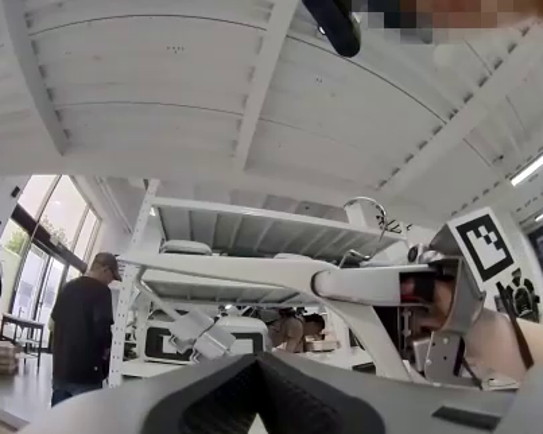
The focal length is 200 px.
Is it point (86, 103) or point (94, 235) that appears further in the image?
point (94, 235)

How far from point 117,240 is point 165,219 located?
4.888 meters

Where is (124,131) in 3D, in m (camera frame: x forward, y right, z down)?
(1.578, -1.313, -0.851)

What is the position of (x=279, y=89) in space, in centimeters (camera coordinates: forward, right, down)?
(153.5, 8.0, -100.9)

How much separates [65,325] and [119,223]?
521.1 centimetres

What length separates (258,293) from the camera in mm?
1134

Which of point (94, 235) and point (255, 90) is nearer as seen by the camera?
point (255, 90)

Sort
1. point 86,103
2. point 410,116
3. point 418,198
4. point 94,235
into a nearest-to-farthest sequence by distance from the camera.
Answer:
point 86,103, point 410,116, point 418,198, point 94,235

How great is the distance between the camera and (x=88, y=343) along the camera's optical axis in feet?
2.274

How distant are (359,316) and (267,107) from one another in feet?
5.927

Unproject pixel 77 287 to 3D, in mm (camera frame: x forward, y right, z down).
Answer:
(823, -1126, 367)

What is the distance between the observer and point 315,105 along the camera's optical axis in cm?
167.1

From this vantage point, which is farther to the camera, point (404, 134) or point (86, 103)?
point (404, 134)

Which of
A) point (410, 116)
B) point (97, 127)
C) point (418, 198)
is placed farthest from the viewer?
point (418, 198)

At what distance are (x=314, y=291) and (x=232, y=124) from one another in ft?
6.011

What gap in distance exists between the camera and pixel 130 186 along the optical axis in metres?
4.140

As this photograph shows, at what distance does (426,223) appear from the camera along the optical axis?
2870 mm

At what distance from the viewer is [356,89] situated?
154.6cm

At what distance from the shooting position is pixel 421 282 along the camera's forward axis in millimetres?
132

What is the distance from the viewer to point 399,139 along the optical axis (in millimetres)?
1961

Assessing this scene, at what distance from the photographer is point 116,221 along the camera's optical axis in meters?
4.761

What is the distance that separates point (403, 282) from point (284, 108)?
181.7 centimetres

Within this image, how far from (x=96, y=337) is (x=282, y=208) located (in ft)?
13.071
